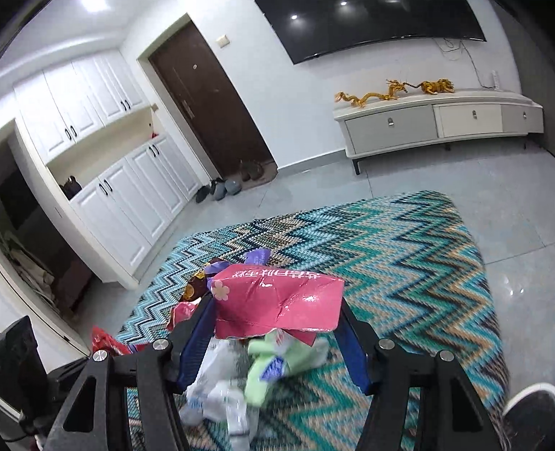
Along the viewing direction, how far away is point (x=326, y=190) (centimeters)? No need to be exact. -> Depth: 138 cm.
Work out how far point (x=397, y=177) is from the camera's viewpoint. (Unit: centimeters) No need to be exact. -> The depth is 115 cm.
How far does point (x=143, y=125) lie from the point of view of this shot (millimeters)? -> The camera is 2025 mm from point (x=143, y=125).
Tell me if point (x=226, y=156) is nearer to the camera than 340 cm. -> Yes.
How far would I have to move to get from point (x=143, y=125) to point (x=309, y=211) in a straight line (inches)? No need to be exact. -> They're about 101 in apart.
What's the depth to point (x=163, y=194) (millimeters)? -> The camera is 2031 mm from point (x=163, y=194).
